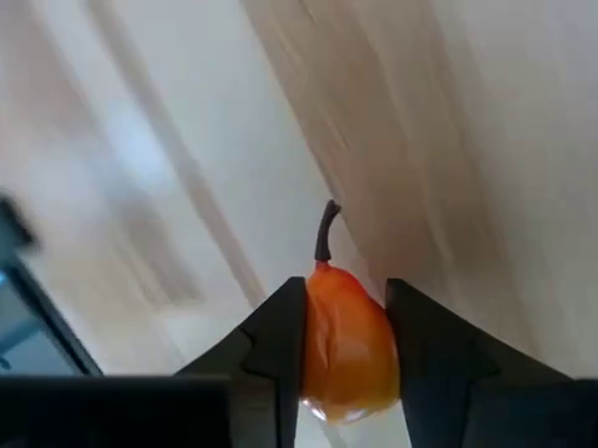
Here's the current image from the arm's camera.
Question: Let me know the depth of the spot at (314, 215).
Answer: 0.112m

Question: Let me know the depth of the thin dark stem at pixel (324, 237).
Answer: 0.106m

Question: Let me know the depth of the spot at (147, 244).
Answer: 0.140m

Question: Let me know the depth of the spot at (343, 25).
Answer: 0.090m

Question: Let me know the depth of the spot at (447, 321).
Answer: 0.077m

Question: Let me know the depth of the spot at (391, 203).
Answer: 0.102m

